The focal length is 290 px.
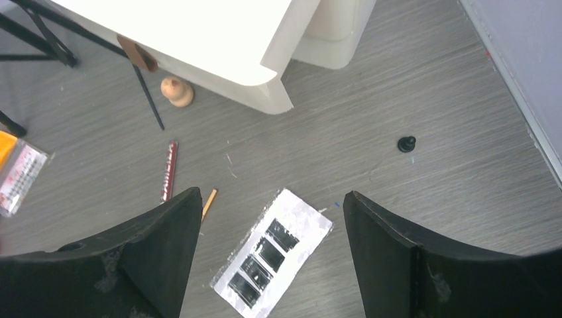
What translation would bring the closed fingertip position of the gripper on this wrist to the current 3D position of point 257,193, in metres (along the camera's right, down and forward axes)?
(-0.025, 0.025, 0.252)

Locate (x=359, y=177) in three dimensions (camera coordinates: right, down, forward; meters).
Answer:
(0.109, 0.020, 0.381)

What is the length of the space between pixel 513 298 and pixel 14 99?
70.0 centimetres

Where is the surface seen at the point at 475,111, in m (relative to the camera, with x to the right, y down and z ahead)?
(0.257, -0.066, 0.369)

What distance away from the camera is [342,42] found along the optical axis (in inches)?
13.71

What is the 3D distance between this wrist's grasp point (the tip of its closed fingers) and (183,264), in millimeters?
53

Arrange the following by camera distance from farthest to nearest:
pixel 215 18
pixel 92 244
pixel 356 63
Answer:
1. pixel 356 63
2. pixel 215 18
3. pixel 92 244

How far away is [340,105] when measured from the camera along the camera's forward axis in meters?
0.401

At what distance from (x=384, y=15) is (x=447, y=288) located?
44.1 centimetres

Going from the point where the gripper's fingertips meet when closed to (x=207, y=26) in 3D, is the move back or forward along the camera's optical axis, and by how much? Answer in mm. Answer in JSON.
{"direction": "forward", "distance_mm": 56}

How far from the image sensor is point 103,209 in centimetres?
44.0

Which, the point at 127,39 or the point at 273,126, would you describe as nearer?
the point at 127,39

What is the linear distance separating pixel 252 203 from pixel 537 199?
353mm

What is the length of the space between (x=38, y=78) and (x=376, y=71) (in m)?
0.575

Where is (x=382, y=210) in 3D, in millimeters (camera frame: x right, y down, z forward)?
(41, 19, 113)

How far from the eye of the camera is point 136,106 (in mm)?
460

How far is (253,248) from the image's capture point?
389mm

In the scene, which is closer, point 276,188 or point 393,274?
point 393,274

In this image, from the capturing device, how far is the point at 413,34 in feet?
1.310

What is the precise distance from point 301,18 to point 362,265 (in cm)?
19.5

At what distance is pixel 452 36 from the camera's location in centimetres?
39.0

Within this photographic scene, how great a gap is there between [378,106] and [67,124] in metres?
0.501

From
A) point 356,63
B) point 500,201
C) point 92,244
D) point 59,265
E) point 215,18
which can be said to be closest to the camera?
point 59,265

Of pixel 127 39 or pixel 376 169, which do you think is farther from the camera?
pixel 376 169

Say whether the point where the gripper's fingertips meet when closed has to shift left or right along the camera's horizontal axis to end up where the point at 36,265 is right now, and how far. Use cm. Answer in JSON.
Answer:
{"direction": "left", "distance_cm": 3.7}

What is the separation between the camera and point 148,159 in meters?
0.440

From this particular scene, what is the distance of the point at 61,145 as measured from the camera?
47.3 centimetres
